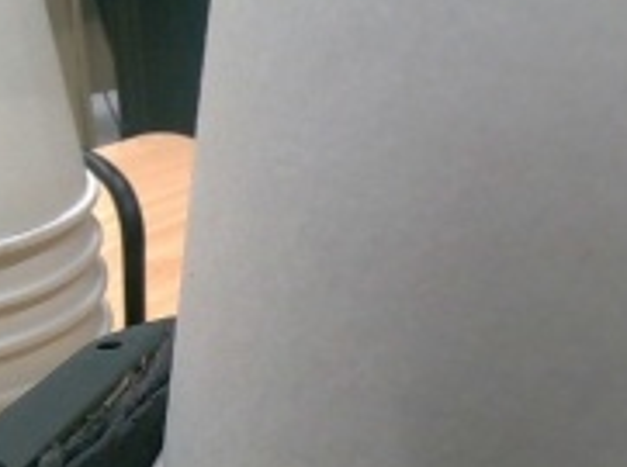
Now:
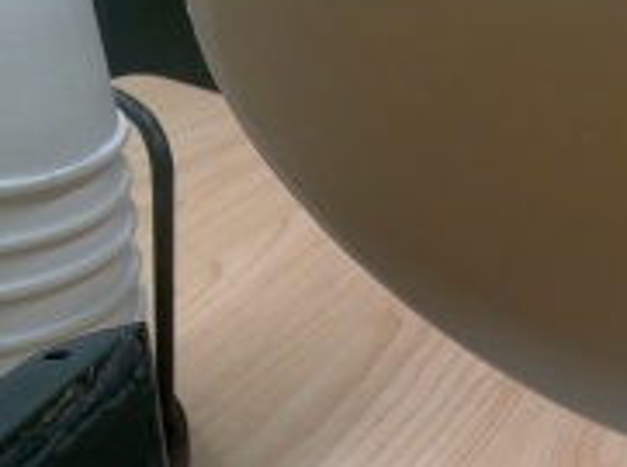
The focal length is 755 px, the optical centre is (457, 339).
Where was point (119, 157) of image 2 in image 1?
[88, 218]
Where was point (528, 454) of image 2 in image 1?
out of view
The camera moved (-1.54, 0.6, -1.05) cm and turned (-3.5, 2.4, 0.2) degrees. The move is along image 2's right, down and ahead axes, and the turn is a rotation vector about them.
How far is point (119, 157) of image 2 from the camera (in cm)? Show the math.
Same point in image 1: (88, 218)
Lens distortion: small
Without the rotation = (88, 218) rotated by (3.5, -2.4, -0.2) degrees = (43, 168)
Parallax in x = 43 - 119 = -76 px
Pixels from centre = 43 - 457 = -414 px
Depth = (focal length * move right - pixels from centre * move ahead) / parallax = (755 * (-1.54) - (-414) * (-1.05)) / (-76) = (-1162.7 - 434.7) / (-76) = -1597.4 / (-76) = 21.0 cm
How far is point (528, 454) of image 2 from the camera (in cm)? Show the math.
Same point in image 1: out of view, so can't triangulate
Depth: about 30.8 cm
